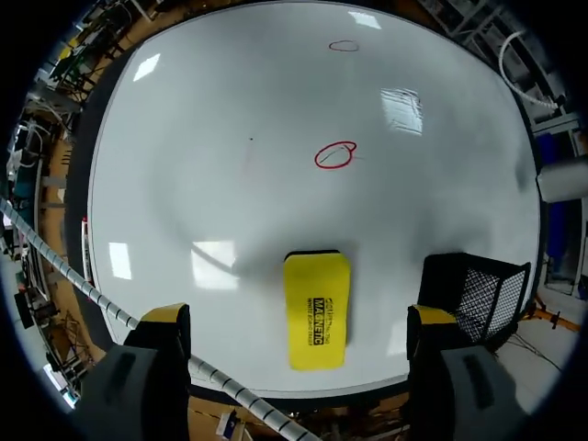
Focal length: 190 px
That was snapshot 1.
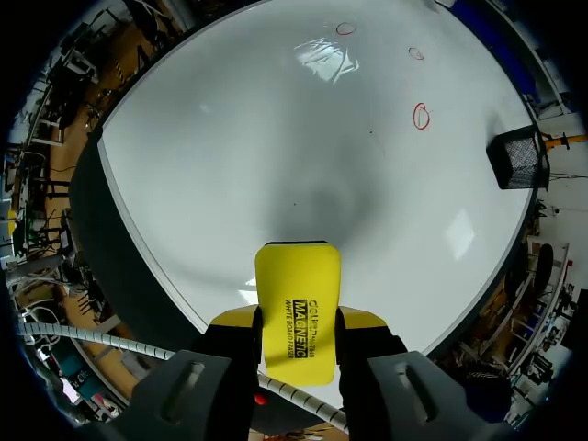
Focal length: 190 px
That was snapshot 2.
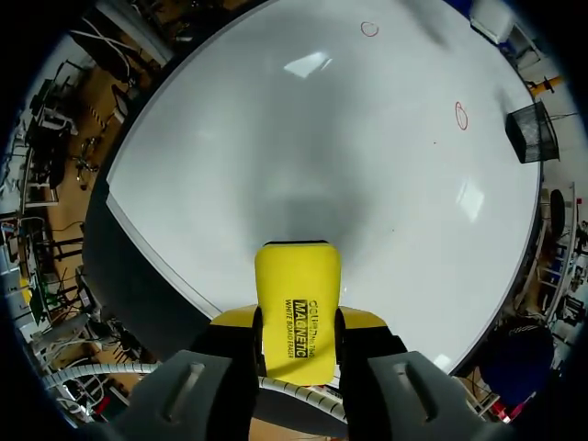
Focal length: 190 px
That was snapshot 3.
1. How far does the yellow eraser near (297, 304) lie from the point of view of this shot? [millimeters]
The yellow eraser near (297, 304) is at a depth of 96 millimetres.
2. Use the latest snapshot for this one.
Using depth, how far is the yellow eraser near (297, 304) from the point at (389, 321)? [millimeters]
A straight line from the yellow eraser near (297, 304) to the point at (389, 321) would be 128 millimetres long.
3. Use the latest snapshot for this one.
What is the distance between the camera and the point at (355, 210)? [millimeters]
The z-distance from the camera to the point at (355, 210) is 156 millimetres.
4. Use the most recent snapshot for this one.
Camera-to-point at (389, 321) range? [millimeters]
The depth of the point at (389, 321) is 164 millimetres.
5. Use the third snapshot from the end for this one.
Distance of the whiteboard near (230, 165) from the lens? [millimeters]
Measured from the camera, the whiteboard near (230, 165) is 161 millimetres away.
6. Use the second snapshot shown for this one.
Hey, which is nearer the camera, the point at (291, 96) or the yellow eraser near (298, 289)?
Between the point at (291, 96) and the yellow eraser near (298, 289), the one more in the foreground is the yellow eraser near (298, 289).
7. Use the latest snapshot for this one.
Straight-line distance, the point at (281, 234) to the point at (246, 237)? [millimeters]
The actual distance between the point at (281, 234) and the point at (246, 237) is close to 30 millimetres.
